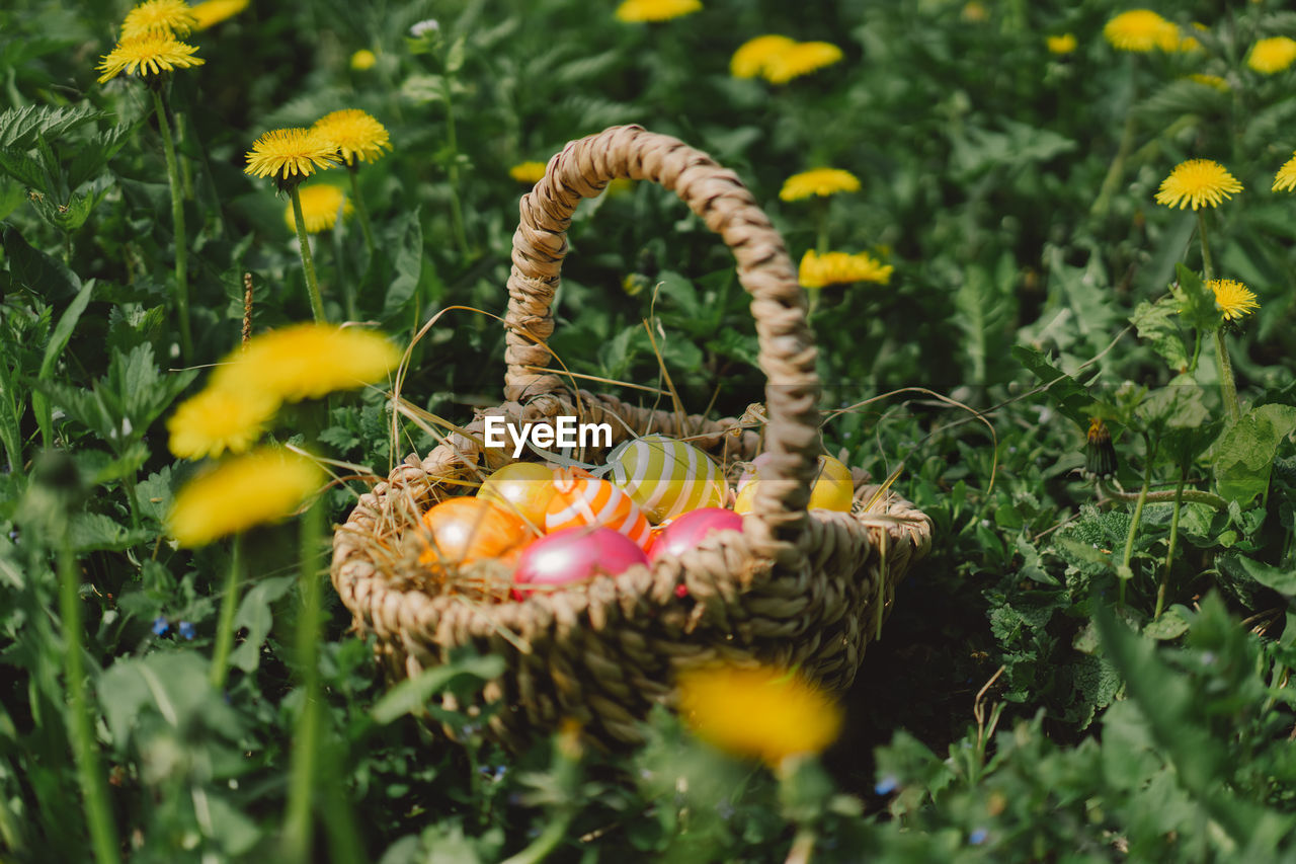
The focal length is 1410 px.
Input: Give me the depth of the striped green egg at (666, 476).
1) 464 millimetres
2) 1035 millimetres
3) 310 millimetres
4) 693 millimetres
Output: 4) 693 millimetres
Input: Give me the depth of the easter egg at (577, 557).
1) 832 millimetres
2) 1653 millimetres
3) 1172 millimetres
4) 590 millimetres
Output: 4) 590 millimetres
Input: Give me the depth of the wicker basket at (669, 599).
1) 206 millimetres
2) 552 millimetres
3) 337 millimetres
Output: 2) 552 millimetres
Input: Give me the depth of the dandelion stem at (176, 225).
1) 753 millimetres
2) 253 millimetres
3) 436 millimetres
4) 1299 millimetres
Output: 1) 753 millimetres
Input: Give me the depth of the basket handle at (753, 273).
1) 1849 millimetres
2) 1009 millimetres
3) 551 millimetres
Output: 3) 551 millimetres
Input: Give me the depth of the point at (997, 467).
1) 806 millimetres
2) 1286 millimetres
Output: 1) 806 millimetres
